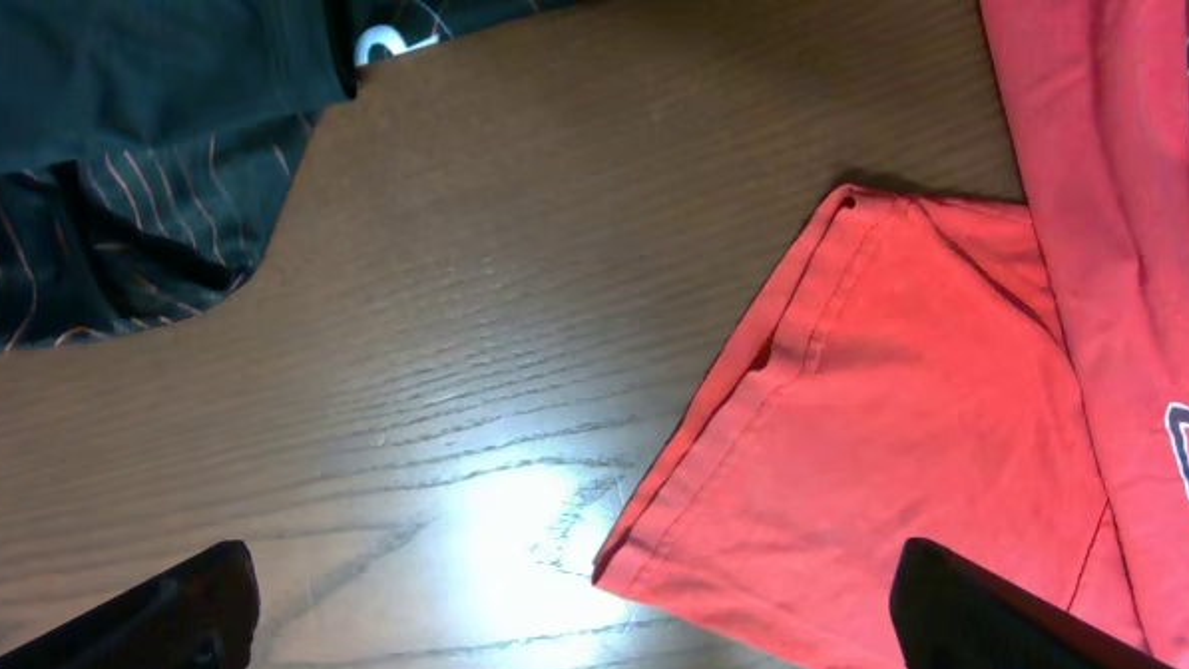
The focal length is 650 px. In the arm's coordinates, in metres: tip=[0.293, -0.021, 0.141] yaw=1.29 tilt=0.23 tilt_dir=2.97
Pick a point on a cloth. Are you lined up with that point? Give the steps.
Cloth: pixel (130, 108)
Where the gripper would land: (582, 366)
Error right in the picture ≈ -0.162 m
Error up in the picture ≈ 0.093 m
Picture right, in the arm's axes = (cos(yaw), sin(yaw)) = (cos(1.29), sin(1.29)) = (0.277, 0.961)
Picture up, in the arm's axes = (-sin(yaw), cos(yaw)) = (-0.961, 0.277)
Move = error right × picture right + error up × picture up = -0.162 × (0.277, 0.961) + 0.093 × (-0.961, 0.277) = (-0.134, -0.130) m
Goal = tip + move = (0.293, -0.021) + (-0.134, -0.130) = (0.159, -0.151) m
Distance to move = √((-0.134)² + (-0.130)²) = 0.187 m
Lined up (within 0.02 m)? 0.187 ≥ 0.02, so no
